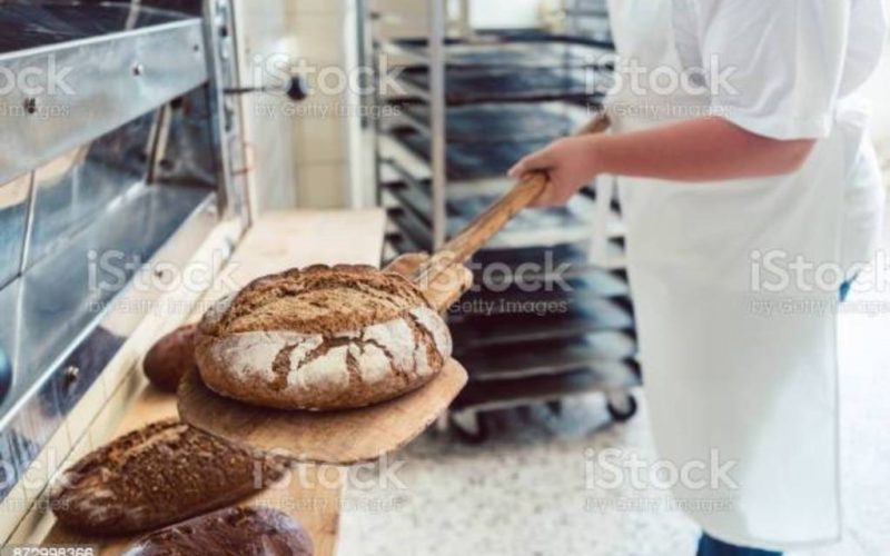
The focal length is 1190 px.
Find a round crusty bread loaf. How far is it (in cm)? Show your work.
Location: (322, 339)
Endpoints: (197, 348), (448, 333)
Apparent span = sqrt((448 - 197)^2 + (348 - 333)^2) = 251 px
True span: about 25.7 cm
Distance from the camera = focal length * true span / apparent span = 1190 * 25.7 / 251 = 121.8 cm
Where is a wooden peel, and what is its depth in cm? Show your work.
Location: (385, 415)
Endpoints: (261, 448), (605, 128)
Apparent span = sqrt((605 - 261)^2 + (448 - 128)^2) = 470 px
True span: about 47.0 cm
Distance from the camera = focal length * true span / apparent span = 1190 * 47.0 / 470 = 119.0 cm
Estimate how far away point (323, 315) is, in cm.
122.8
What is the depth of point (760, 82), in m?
1.484
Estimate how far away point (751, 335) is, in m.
1.775
